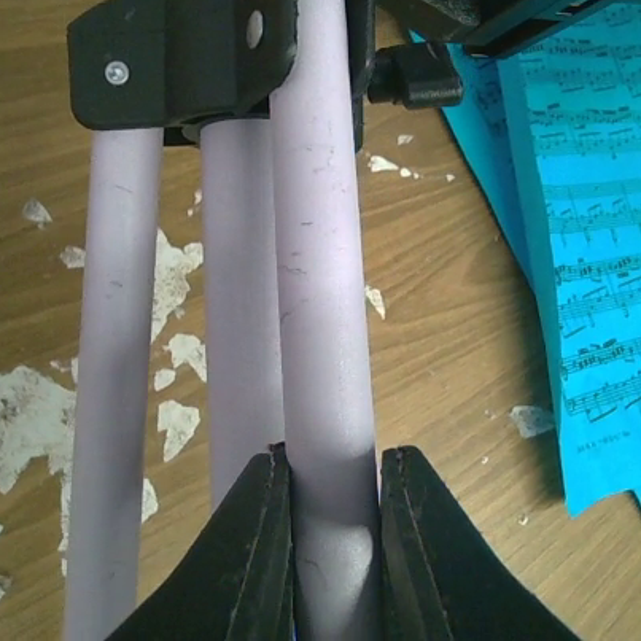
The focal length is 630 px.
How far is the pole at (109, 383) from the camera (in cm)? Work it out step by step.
True span ~ 1.1 cm
Edge pixels: (78, 382), (147, 386)
Span in the image = sqrt((147 - 78)**2 + (386 - 382)**2) = 69 px
Distance from the camera = focal length * true span / span in the image = 630 * 1.1 / 69 = 10.0 cm
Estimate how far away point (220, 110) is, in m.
0.106
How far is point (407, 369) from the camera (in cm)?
24.1
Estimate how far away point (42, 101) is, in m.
0.208
